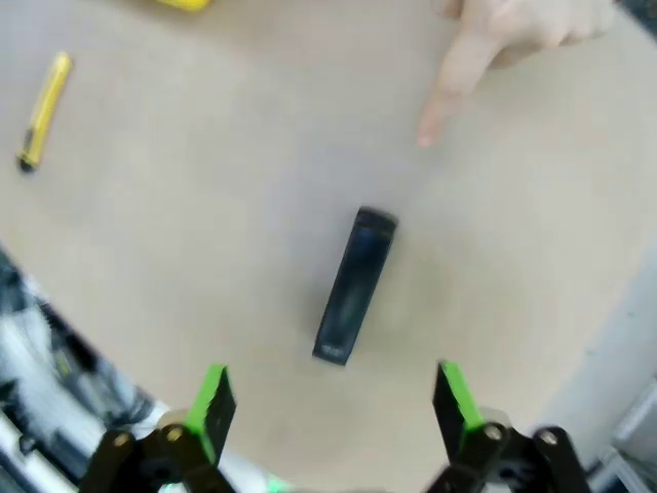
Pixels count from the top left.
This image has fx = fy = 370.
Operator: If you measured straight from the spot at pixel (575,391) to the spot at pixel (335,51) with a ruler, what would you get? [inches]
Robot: 62.1 inches
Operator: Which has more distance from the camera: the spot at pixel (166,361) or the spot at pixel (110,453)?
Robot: The spot at pixel (166,361)
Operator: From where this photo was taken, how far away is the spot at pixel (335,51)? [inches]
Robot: 10.7 inches
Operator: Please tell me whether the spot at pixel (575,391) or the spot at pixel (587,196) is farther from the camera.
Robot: The spot at pixel (575,391)
